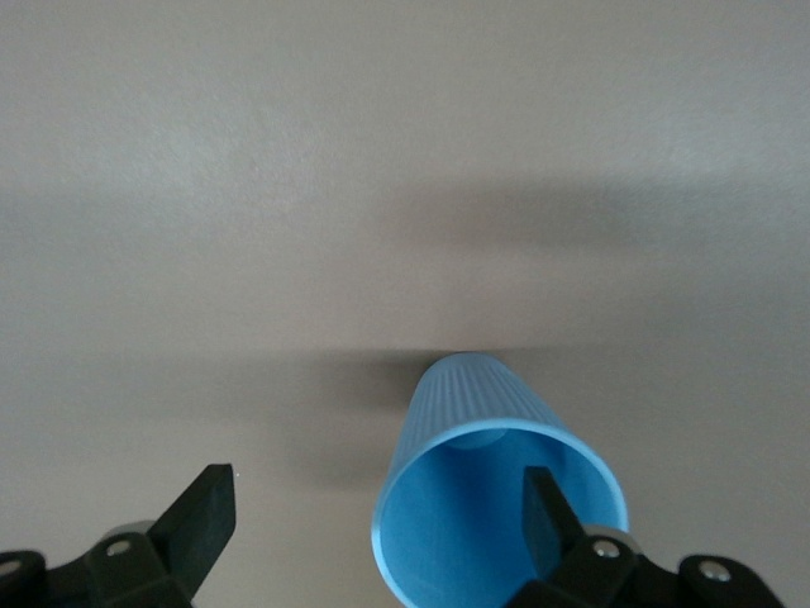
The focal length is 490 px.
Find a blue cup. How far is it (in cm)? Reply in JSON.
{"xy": [448, 545], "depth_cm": 20.0}
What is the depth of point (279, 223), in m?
0.24
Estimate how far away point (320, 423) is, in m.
0.27
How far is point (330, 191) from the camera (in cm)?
23.8
